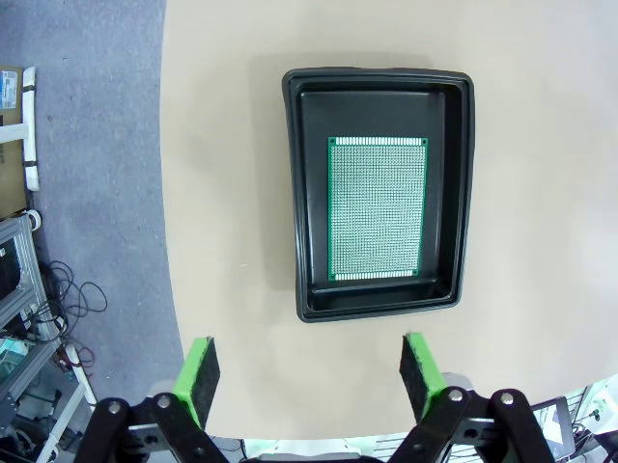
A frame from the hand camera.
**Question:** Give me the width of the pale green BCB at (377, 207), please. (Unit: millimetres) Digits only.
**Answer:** 80

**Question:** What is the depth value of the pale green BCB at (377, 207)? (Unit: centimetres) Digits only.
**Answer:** 27.4

